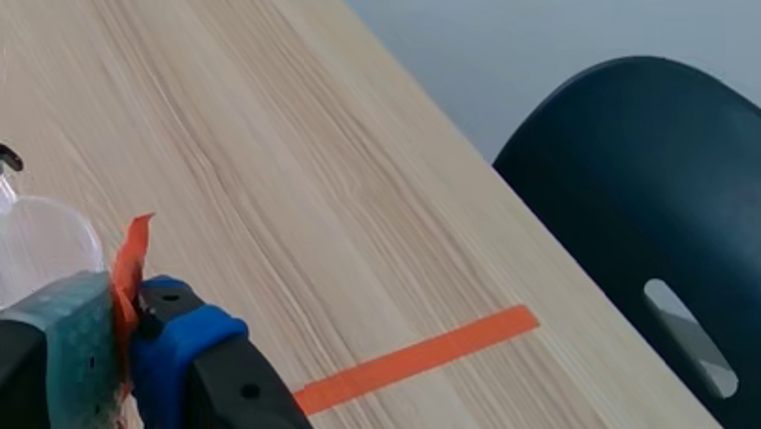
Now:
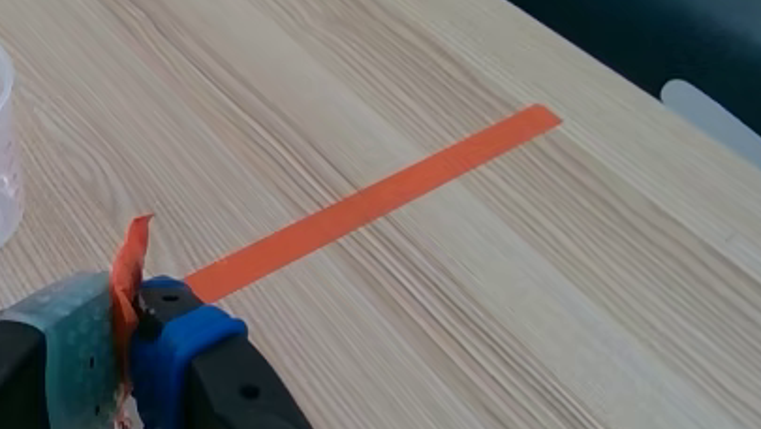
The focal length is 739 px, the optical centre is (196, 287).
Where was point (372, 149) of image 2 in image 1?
[377, 327]
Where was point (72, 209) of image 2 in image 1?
hidden
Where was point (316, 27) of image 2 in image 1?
[351, 199]
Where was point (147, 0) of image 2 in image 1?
[214, 150]
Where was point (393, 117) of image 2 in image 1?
[400, 299]
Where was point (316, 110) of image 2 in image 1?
[337, 281]
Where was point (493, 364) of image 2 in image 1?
out of view
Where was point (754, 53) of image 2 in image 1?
[721, 279]
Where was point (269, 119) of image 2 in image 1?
[297, 284]
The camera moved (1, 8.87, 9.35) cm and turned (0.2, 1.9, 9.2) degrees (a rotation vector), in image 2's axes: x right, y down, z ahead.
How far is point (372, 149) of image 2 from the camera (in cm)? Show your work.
In image 1: (377, 327)
Lens distortion: small
Corrected for the turn = (377, 327) rotated by (-0.2, -1.9, -9.2) degrees = (356, 302)
Disparity in y = 302 - 149 = 153 px
Pixels from centre = 302 - 287 = 15 px
Depth = (focal length × move down - pixels from centre × move ahead) / disparity = (739 × 8.87 - 15 × 9.35) / 153 = (6554.93 - 140.25) / 153 = 6414.68 / 153 = 41.9 cm
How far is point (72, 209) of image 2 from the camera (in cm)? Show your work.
In image 1: hidden, so can't triangulate
Depth ≈ 39.4 cm
